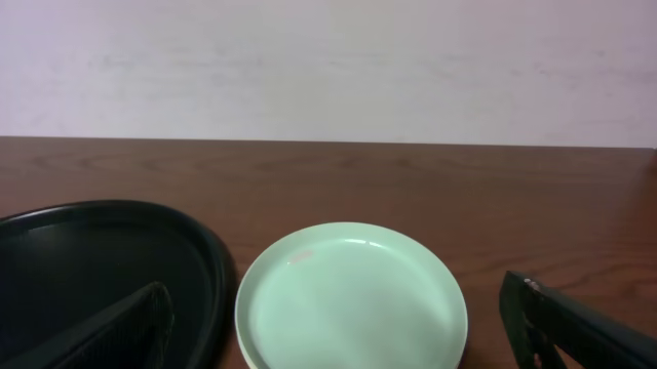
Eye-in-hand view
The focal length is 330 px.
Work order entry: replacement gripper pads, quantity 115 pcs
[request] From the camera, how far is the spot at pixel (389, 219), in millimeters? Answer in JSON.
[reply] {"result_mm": 412}
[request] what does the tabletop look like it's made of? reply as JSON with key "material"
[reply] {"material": "wood"}
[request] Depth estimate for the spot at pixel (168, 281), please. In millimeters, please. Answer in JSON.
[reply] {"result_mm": 320}
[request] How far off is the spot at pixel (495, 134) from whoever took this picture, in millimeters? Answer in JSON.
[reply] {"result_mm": 593}
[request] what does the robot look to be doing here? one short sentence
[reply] The gripper seems to be reaching toward a pale plate on the table, perhaps to pick it up.
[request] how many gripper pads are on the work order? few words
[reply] 115 pcs
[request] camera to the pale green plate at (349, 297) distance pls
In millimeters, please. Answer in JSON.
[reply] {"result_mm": 296}
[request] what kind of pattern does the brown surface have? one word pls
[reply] Woodgrain
